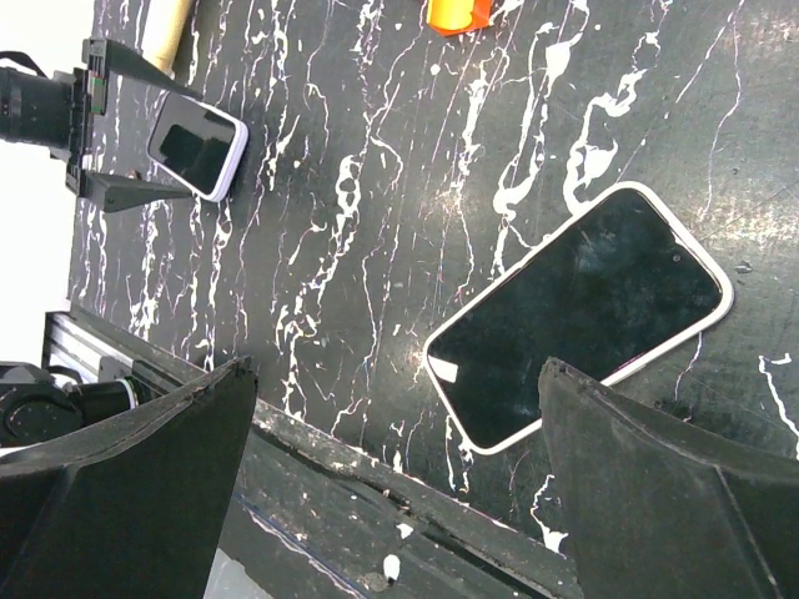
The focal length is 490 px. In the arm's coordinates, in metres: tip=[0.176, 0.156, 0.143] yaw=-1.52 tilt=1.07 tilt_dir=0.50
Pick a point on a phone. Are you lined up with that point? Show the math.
Phone: at (622, 286)
Where the gripper would land if lowered vertically: (560, 352)
Gap right in the picture ≈ 0.034 m
Gap up in the picture ≈ 0.031 m
Picture right, in the arm's axes = (cos(yaw), sin(yaw)) = (cos(-1.52), sin(-1.52)) = (0.051, -0.999)
Picture up, in the arm's axes = (-sin(yaw), cos(yaw)) = (0.999, 0.051)
Move = gap right × picture right + gap up × picture up = 0.034 × (0.051, -0.999) + 0.031 × (0.999, 0.051) = (0.033, -0.032) m
New position = tip + move = (0.176, 0.156) + (0.033, -0.032) = (0.209, 0.124) m
Distance to move = √(0.033² + (-0.032)²) = 0.046 m
Lined up (within 0.02 m)? 0.046 ≥ 0.02, so no
